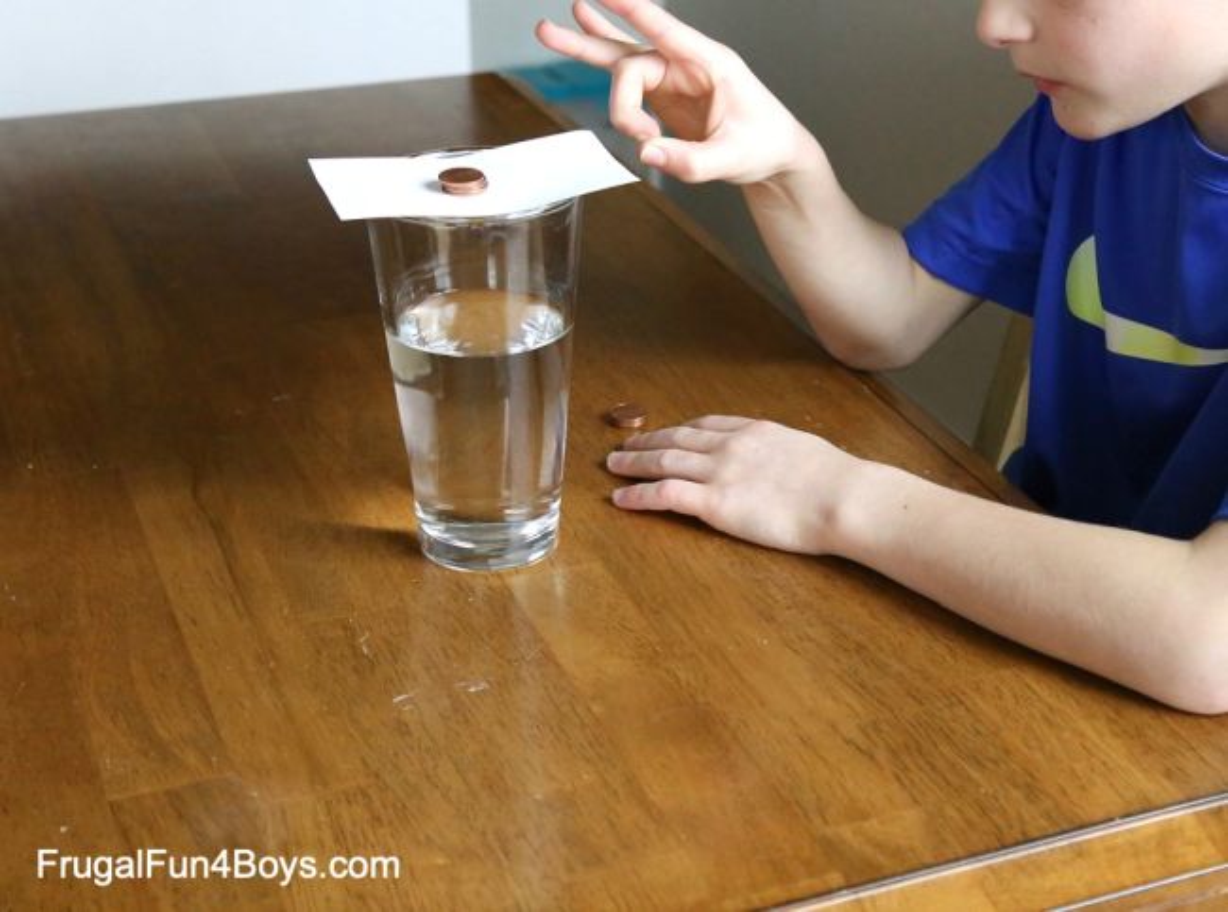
Depth estimate for the glass cup, please.
A) 167 centimetres
B) 97 centimetres
Answer: B) 97 centimetres
Which sits in front relative to the camera, the point at <709, 735> or the point at <628, 278>?
A) the point at <628, 278>
B) the point at <709, 735>
Answer: B) the point at <709, 735>
From the camera, how far is the point at <1200, 333>?
A) 43 centimetres
B) 27 centimetres
C) 70 centimetres
D) 114 centimetres
Answer: D) 114 centimetres
What distance is there between the glass cup at <480, 372> and the point at <628, 278>?
A) 30 centimetres
B) 18 centimetres
Answer: A) 30 centimetres
How far would I have to move to get from the point at <369, 590> to the point at <1200, 333> in a straight line?
A) 38 centimetres
B) 23 centimetres
C) 14 centimetres
D) 8 centimetres
Answer: A) 38 centimetres
Give me the range from the camera to the point at <369, 590>.
A) 100 centimetres
B) 143 centimetres
Answer: A) 100 centimetres
